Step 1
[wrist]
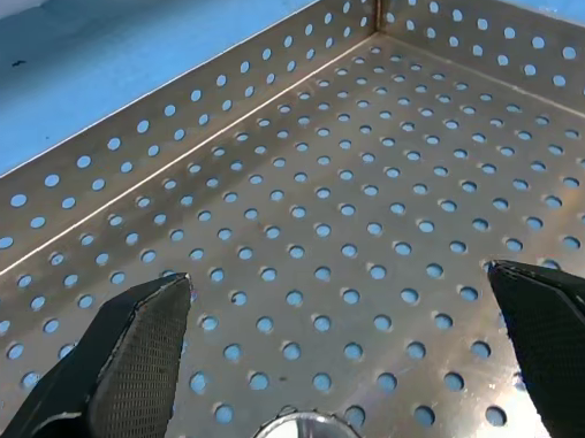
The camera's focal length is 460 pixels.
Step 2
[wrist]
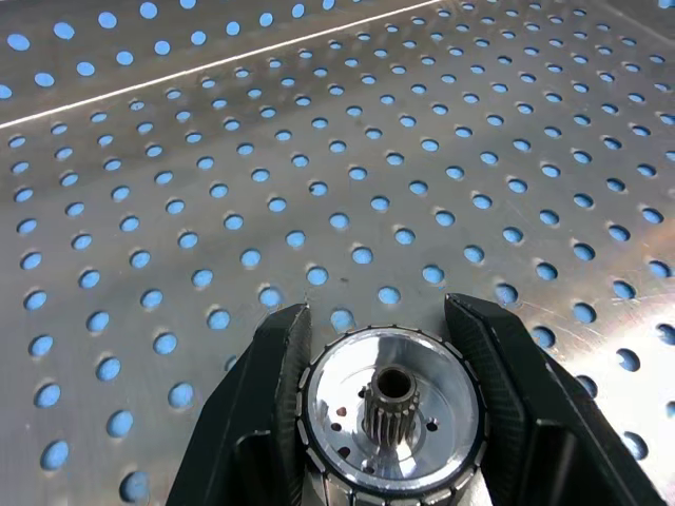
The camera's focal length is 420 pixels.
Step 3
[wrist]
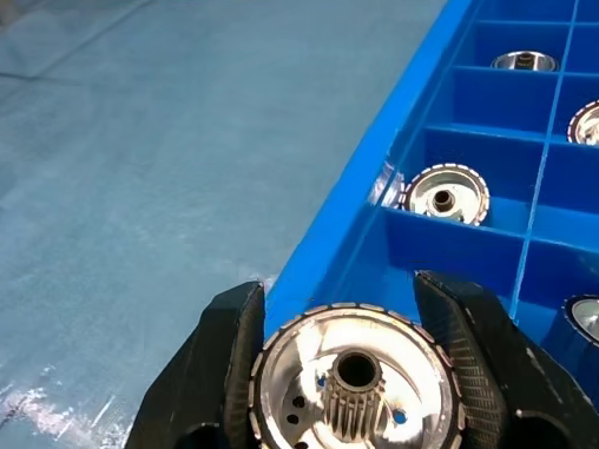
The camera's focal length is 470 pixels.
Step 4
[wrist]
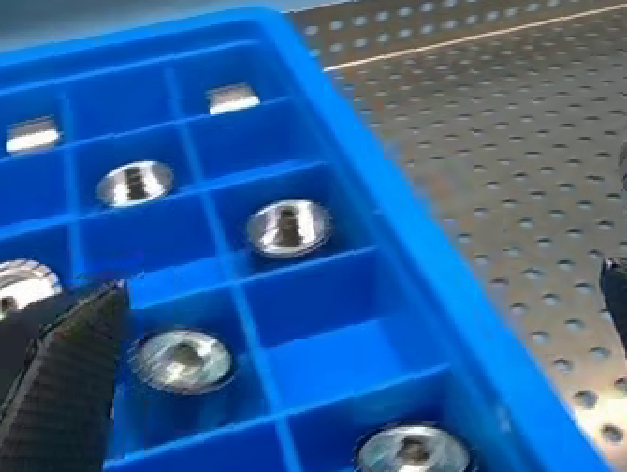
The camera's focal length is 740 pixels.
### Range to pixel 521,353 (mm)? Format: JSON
{"result_mm": 189}

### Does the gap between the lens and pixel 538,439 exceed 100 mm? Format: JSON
{"result": true}

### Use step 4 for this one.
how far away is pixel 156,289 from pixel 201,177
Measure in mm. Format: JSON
{"result_mm": 49}

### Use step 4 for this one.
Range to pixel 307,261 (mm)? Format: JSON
{"result_mm": 267}

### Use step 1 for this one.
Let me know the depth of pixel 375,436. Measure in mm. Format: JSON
{"result_mm": 157}

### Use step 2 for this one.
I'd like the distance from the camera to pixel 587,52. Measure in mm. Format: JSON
{"result_mm": 192}

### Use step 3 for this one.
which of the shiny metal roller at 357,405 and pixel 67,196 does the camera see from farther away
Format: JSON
{"result": "pixel 67,196"}

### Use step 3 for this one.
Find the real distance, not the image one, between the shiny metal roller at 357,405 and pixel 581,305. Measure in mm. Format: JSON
{"result_mm": 112}

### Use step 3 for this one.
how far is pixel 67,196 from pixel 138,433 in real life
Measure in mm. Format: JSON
{"result_mm": 270}

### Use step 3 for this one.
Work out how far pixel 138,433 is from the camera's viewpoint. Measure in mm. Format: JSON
{"result_mm": 64}

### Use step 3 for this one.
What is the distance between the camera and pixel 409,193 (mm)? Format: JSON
{"result_mm": 193}

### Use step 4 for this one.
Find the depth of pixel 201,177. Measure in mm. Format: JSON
{"result_mm": 298}

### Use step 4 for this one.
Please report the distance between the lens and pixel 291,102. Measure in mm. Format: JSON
{"result_mm": 324}

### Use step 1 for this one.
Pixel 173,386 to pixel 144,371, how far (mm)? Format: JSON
{"result_mm": 16}

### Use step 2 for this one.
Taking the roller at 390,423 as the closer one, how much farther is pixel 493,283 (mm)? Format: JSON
{"result_mm": 46}

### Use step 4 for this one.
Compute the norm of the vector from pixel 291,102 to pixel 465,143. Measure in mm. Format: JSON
{"result_mm": 93}

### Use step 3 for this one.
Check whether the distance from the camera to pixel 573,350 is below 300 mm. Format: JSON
{"result": true}

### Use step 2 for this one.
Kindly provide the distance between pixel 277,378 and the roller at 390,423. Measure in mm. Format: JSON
{"result_mm": 23}

